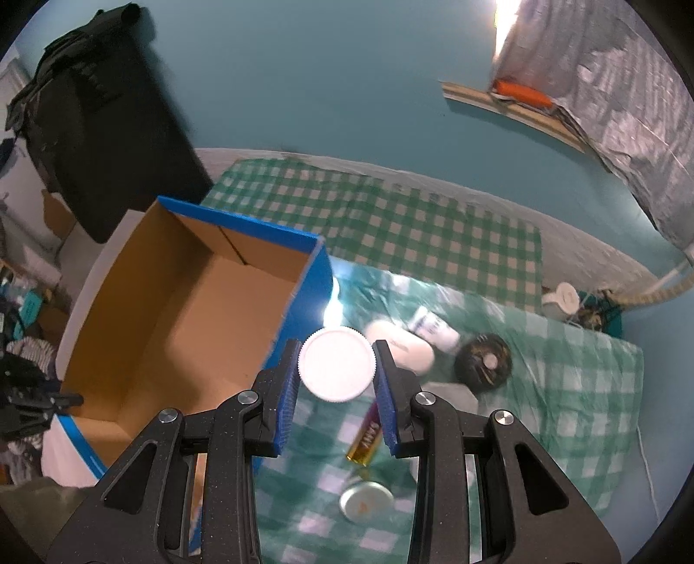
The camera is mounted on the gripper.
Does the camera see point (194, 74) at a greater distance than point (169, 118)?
No
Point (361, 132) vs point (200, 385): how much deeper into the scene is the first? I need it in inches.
16.8
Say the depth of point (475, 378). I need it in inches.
8.6
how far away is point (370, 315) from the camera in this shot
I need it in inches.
11.2
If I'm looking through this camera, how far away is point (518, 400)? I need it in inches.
8.6
